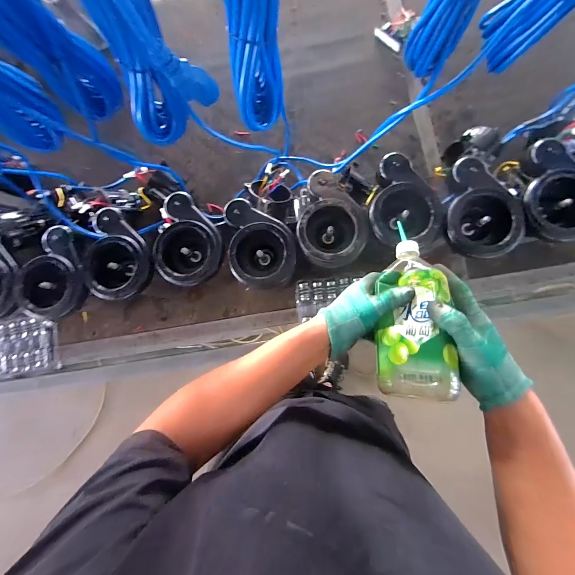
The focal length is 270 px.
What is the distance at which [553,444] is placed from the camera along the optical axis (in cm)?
27.9

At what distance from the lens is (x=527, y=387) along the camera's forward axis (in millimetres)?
295

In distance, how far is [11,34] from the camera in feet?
0.826

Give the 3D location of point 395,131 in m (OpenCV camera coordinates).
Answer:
(0.256, -0.371, 0.631)

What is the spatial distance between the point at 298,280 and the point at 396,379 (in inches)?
14.16

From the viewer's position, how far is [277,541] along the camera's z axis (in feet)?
0.599

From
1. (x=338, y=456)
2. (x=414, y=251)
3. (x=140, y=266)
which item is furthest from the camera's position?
(x=140, y=266)

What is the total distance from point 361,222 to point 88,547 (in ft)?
1.563

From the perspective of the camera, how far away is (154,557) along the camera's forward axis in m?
0.183

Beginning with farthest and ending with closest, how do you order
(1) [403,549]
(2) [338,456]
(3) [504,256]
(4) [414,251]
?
(3) [504,256] > (4) [414,251] > (2) [338,456] > (1) [403,549]

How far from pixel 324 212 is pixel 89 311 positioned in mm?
618

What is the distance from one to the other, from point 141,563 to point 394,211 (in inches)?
21.10

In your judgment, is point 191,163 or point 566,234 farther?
point 191,163

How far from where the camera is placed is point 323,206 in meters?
0.461

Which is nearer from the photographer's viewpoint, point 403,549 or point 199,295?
point 403,549

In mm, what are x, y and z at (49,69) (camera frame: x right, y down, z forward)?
(-255, -235, 292)

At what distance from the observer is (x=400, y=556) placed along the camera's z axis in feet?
0.640

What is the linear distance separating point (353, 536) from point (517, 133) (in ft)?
2.572

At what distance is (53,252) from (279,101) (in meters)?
0.484

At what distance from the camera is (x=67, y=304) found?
490 mm

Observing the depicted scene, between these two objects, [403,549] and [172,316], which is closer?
[403,549]

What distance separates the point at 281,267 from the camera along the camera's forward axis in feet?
1.525

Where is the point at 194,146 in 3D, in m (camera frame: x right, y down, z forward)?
(-0.229, -0.353, 0.672)
